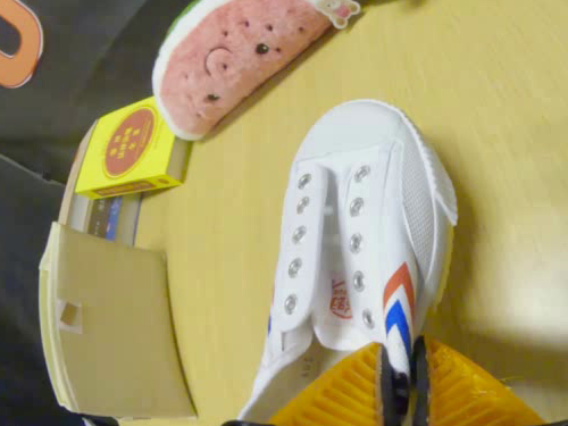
camera depth of the point at (503, 222) ... 18 cm
the red round emblem at (131, 149) range from camera ... 57 cm
the point at (245, 252) z-depth ... 35 cm
camera range to the point at (566, 39) ... 17 cm
farther from viewpoint the point at (381, 207) vs the point at (520, 65) ... The point at (520, 65)
Euclidean the point at (503, 222)–the red round emblem at (131, 149) ... 56 cm
the point at (332, 376) depth from viewpoint ... 12 cm
distance the point at (332, 376) to the point at (255, 124) ... 36 cm
